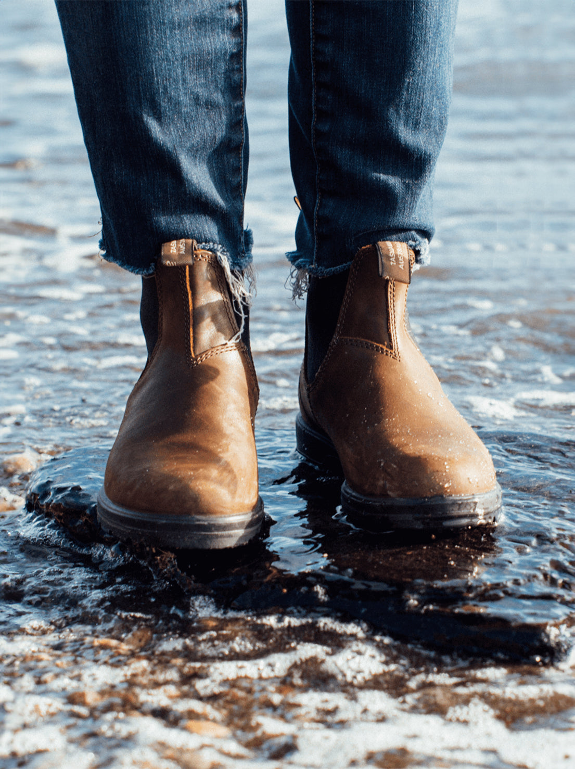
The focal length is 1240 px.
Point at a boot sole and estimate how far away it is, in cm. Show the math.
Location: (398, 508)
Endpoints: (296, 447), (495, 524)
Apparent size = √((495 - 296)² + (524 - 447)²) = 213 px
Real size ≈ 13.7 cm
Depth = focal length · real size / apparent size = 1240 · 13.7 / 213 = 79.8 cm
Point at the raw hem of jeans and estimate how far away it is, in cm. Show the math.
Location: (231, 272)
Endpoints: (101, 251), (254, 281)
Apparent size = √((254 - 101)² + (281 - 251)²) = 156 px
Real size ≈ 10.8 cm
Depth = focal length · real size / apparent size = 1240 · 10.8 / 156 = 85.8 cm
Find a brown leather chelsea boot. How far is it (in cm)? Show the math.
Location: (188, 420)
Endpoints: (178, 547), (194, 242)
Apparent size = √((194 - 178)² + (547 - 242)²) = 305 px
Real size ≈ 20.0 cm
Depth = focal length · real size / apparent size = 1240 · 20.0 / 305 = 81.3 cm
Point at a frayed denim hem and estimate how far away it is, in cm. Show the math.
Location: (215, 248)
Endpoints: (101, 257), (252, 259)
Apparent size = √((252 - 101)² + (259 - 257)²) = 151 px
Real size ≈ 10.3 cm
Depth = focal length · real size / apparent size = 1240 · 10.3 / 151 = 84.6 cm
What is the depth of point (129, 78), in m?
0.763
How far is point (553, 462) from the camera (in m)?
0.943
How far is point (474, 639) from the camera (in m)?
0.725
